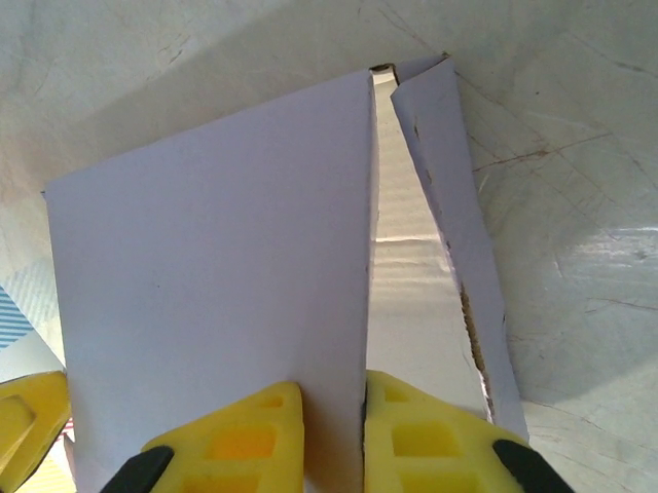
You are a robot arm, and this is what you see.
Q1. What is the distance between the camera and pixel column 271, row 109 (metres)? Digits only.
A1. 0.093

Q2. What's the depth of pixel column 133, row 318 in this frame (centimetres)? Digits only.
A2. 15.1

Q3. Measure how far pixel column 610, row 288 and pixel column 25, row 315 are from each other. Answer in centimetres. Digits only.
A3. 71.3

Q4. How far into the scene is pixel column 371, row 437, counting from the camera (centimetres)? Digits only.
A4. 6.6

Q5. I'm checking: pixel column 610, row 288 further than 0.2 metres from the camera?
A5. No.

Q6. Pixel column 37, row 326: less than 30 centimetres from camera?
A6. No.

